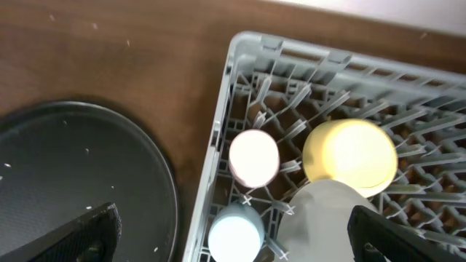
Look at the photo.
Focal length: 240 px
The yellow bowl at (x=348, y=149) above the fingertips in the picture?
yes
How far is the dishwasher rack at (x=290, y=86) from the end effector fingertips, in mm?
about 340mm
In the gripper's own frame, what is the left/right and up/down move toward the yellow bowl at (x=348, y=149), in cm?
right by 14.7cm, down by 7.5cm
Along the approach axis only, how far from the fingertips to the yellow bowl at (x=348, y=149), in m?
about 0.190m
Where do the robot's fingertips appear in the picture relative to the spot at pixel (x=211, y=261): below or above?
above
